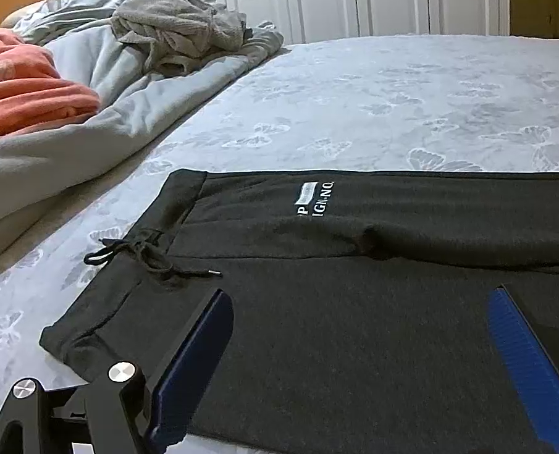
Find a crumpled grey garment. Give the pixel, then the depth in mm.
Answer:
(175, 25), 1085 mm

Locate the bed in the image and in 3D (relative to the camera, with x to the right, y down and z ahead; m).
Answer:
(422, 99), at (0.272, -0.248, 0.671)

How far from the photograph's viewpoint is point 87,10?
1.18 meters

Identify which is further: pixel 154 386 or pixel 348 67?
pixel 348 67

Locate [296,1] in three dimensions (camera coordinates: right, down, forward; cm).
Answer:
(4.7, -131.6, 197.4)

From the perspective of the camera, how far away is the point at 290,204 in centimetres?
43.4

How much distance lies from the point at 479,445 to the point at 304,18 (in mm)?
2296

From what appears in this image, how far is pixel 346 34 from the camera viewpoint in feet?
6.57

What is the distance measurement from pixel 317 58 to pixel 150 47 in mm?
556

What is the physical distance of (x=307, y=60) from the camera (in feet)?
3.82

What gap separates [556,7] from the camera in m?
2.76

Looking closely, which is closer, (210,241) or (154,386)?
(154,386)

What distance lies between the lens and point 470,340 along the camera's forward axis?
0.767 ft

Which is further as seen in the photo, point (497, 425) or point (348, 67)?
point (348, 67)

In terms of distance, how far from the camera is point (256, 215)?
425mm

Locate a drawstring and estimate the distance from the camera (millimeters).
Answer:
(138, 256), 382 millimeters

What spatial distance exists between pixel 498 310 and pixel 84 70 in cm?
114.9

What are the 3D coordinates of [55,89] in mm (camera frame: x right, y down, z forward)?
(-487, -263, 663)

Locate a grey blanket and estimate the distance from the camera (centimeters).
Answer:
(52,148), 54.3 centimeters

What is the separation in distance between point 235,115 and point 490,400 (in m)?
0.73

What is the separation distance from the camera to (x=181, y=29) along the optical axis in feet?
3.61
